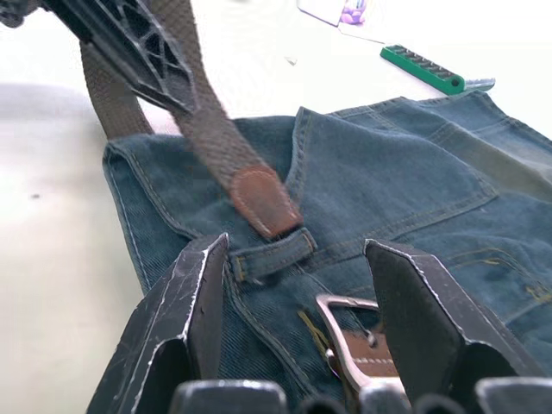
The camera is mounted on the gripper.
Query: Find the depth of the silver buckle @ (345, 332). [centimetres] Round it. Answer in JSON.
Result: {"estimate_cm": 13}
Query: Is the distance from the camera to the point at (43, 165) greater than the distance to the point at (295, 285)? Answer in JSON.
Result: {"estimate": true}
Query: Which lies at the greater depth: the point at (53, 296) or the point at (448, 275)? Answer in JSON.
Result: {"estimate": "point at (53, 296)"}
Query: Can you measure the point at (43, 165) to the silver buckle @ (345, 332)? [centimetres] Round it. Answer in JSON.
Result: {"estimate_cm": 18}
Query: the depth at the point at (25, 297)? [centimetres] Round it. Answer in JSON.
Result: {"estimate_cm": 13}
Query: Give me the depth of the point at (375, 137). [centimetres] Round it. Answer in JSON.
Result: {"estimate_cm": 27}
Query: From this vantage point, how far off is the point at (444, 155)? [centimetres] Round it. Answer in JSON.
Result: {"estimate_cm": 29}
